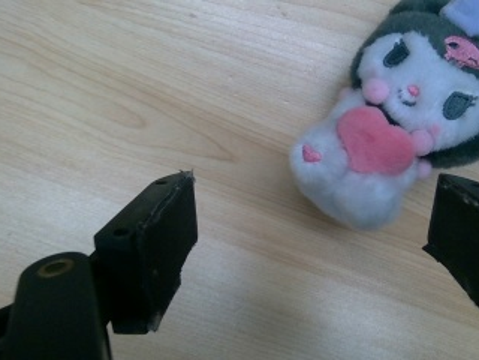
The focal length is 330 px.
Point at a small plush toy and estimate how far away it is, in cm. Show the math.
Location: (409, 113)
Opposite edges: (377, 29), (462, 164)
Size in pixels = √((462 − 377)² + (164 − 29)²) = 160 px
Real size ≈ 6.9 cm
Depth = focal length × real size ÷ size in pixels = 330 × 6.9 ÷ 160 = 14.2 cm
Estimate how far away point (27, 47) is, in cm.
16.4
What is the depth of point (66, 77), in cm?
16.5
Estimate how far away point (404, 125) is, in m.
0.131
